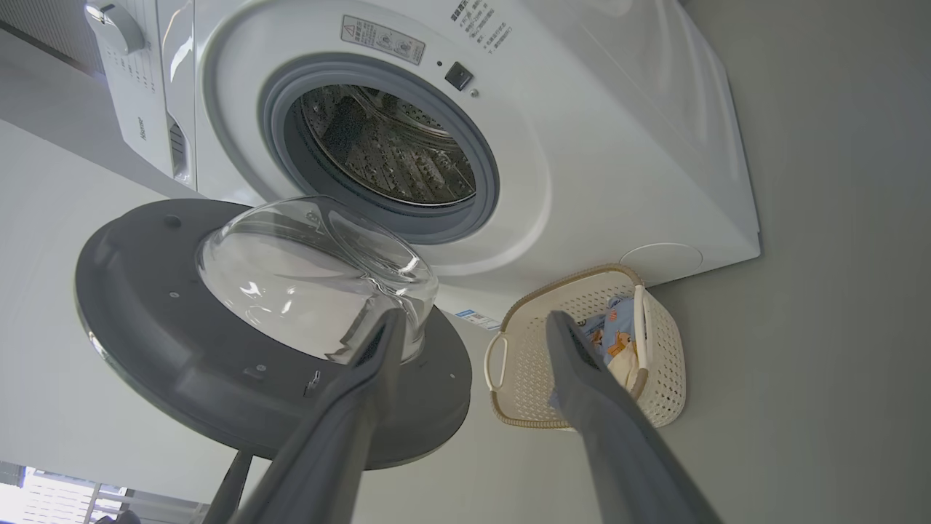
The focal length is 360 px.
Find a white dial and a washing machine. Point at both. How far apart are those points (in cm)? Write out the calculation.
White dial: at (114, 26), depth: about 37.2 cm
Washing machine: at (515, 124), depth: about 38.1 cm
Gap in the image plane: about 45.1 cm
Depth gap = 38.1 - 37.2 = 0.9 cm
Straight-line distance = sqrt(gap in the image plane^2 + depth gap^2) = sqrt(45.1^2 + 0.9^2) = 45.1 cm
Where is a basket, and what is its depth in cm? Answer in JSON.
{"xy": [580, 295], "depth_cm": 58.9}
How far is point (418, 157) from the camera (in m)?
0.675
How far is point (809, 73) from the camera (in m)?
0.537
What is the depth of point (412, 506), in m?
0.824
